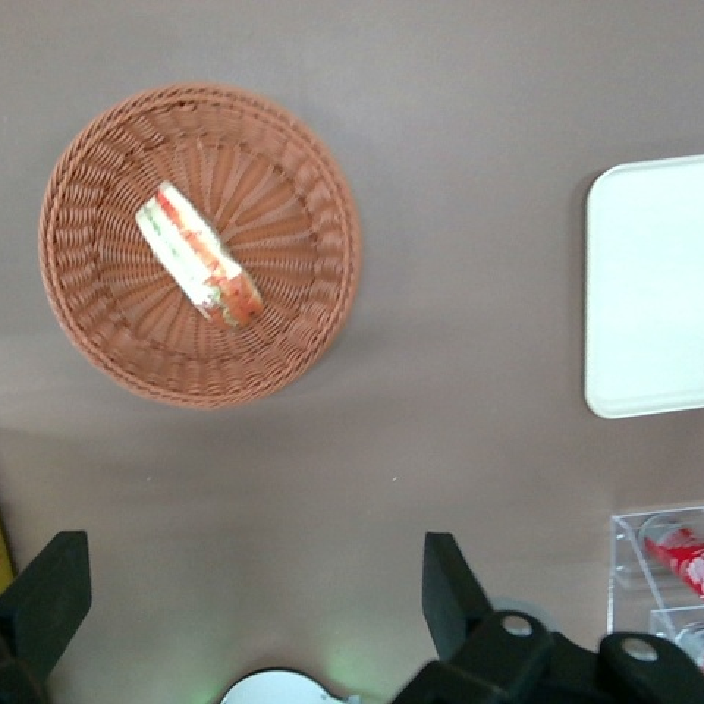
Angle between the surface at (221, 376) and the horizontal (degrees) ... 57
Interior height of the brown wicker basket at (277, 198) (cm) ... 4.5
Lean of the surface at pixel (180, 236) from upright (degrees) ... 46
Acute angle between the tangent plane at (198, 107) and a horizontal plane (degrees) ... 55
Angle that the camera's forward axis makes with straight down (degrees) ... 15
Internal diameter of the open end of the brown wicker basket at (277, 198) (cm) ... 27.5
